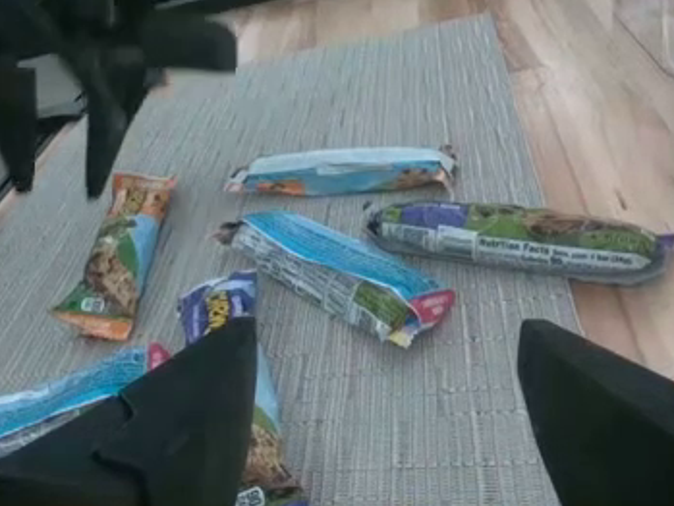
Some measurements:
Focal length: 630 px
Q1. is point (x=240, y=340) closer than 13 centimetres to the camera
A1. yes

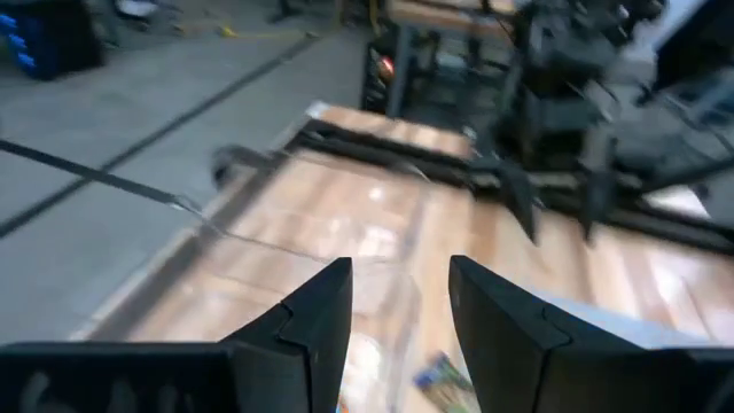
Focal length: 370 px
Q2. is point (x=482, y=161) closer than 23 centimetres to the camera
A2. no

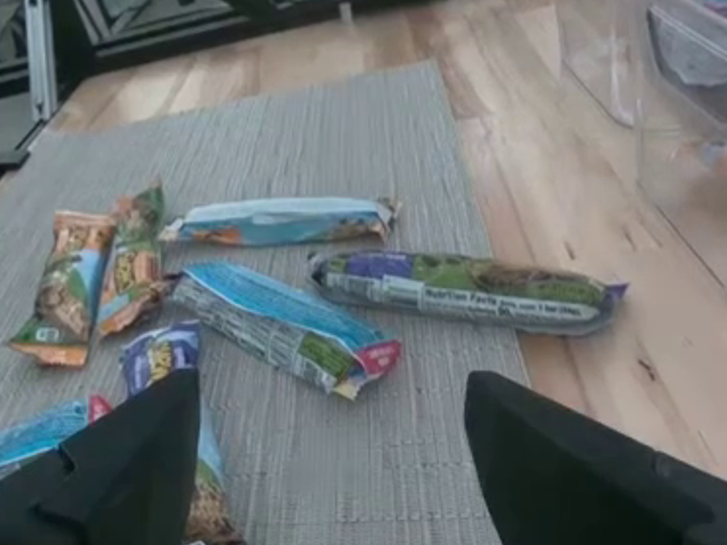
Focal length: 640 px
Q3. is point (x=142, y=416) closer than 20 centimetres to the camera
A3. yes

